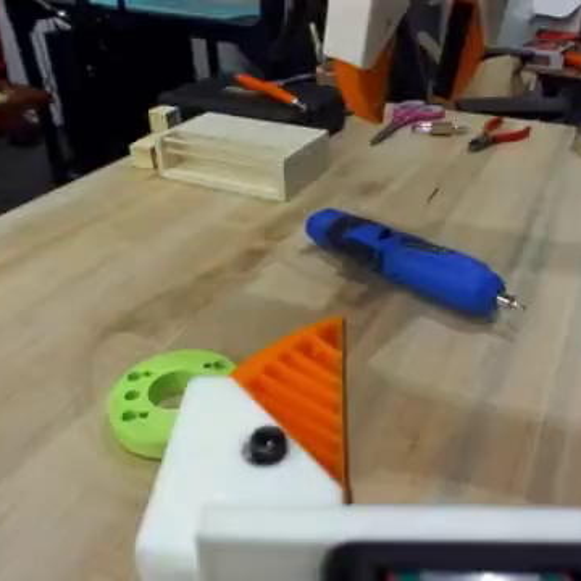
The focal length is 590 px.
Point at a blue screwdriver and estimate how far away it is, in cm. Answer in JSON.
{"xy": [441, 273], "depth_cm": 47.5}
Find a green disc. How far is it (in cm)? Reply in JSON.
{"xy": [142, 404], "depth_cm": 37.4}
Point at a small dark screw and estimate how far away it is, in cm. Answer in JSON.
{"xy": [265, 451], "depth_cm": 12.3}
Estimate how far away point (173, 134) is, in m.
0.733
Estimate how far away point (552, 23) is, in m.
2.139
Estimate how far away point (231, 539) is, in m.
0.102
